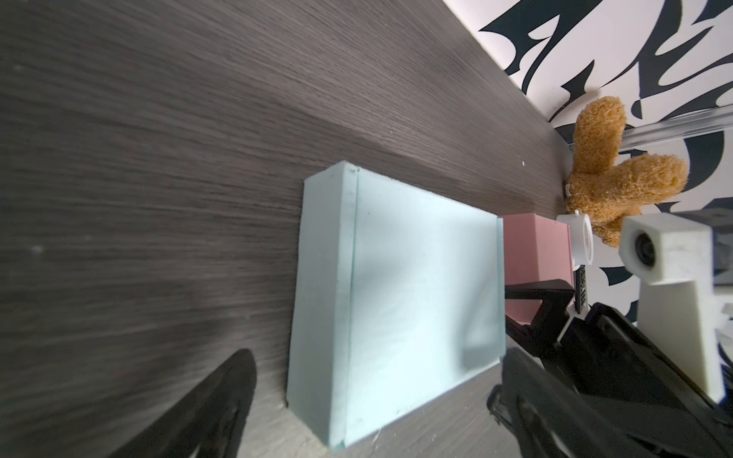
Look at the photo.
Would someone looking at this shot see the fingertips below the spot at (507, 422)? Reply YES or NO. NO.
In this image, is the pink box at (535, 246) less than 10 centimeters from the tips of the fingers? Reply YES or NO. NO.
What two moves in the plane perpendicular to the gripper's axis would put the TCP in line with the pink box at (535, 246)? 16.3 centimeters right / 5.1 centimeters down.
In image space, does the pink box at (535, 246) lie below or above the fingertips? Above.
